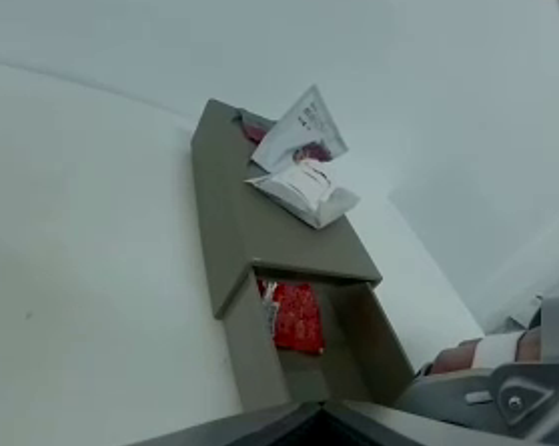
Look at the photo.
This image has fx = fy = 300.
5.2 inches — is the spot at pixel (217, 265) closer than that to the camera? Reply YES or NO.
NO
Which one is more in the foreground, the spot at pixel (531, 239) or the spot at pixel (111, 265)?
The spot at pixel (111, 265)
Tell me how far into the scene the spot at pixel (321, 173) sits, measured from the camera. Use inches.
10.2 inches
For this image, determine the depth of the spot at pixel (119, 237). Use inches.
8.8 inches
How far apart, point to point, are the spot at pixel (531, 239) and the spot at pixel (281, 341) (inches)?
48.3 inches
